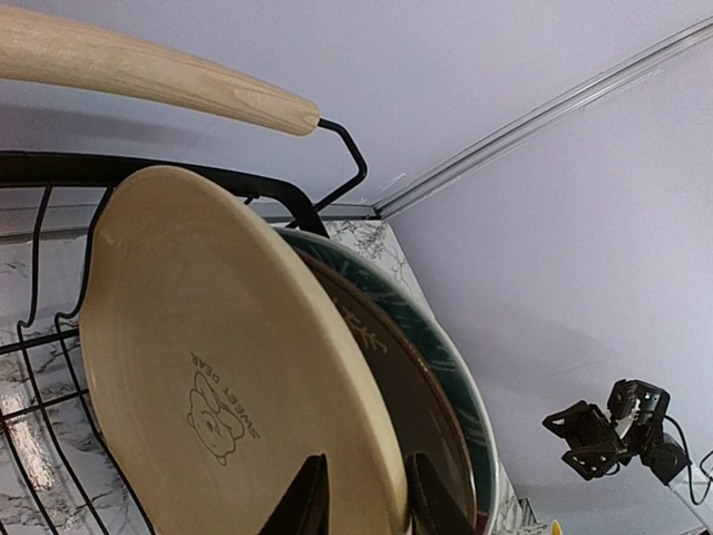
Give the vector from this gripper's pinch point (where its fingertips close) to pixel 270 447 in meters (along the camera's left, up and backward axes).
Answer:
(0.034, -0.008, -0.029)

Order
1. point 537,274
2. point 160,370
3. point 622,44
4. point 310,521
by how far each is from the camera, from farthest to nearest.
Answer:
1. point 537,274
2. point 622,44
3. point 160,370
4. point 310,521

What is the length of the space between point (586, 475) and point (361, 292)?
49.3 cm

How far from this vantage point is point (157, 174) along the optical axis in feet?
0.35

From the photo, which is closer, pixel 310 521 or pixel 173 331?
pixel 310 521

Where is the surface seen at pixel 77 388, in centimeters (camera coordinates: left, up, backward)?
(18.4, -7.3, -18.7)

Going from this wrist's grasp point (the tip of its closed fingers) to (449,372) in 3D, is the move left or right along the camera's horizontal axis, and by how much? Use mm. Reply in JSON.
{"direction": "right", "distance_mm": 28}

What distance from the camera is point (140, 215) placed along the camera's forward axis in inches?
4.85

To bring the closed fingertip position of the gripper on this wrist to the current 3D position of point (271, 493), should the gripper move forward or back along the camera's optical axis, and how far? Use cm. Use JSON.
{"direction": "forward", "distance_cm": 3.3}

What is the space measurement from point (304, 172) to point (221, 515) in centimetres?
36.4

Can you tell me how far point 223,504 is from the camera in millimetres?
143

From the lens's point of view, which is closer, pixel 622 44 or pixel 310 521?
pixel 310 521

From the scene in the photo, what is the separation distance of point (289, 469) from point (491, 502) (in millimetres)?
73

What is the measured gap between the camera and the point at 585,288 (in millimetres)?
610

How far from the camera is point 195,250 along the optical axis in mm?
116

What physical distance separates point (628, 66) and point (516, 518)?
0.91 metres

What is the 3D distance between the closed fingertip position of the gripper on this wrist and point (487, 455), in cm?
4.8

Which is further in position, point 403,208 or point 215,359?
point 403,208

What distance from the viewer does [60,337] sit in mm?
191

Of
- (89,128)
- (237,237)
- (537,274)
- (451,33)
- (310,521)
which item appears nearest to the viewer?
(310,521)

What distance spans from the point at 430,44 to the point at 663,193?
0.54m

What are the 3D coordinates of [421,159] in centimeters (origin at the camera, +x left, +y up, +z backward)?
(-9.6, 18.9, -59.3)

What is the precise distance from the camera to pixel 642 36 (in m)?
0.41

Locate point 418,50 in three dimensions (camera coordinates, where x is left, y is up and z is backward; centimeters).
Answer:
(-4.8, 19.5, -28.5)

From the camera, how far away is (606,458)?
39.1 cm

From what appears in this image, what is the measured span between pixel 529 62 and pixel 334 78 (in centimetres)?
28.1

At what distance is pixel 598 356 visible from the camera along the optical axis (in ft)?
2.00
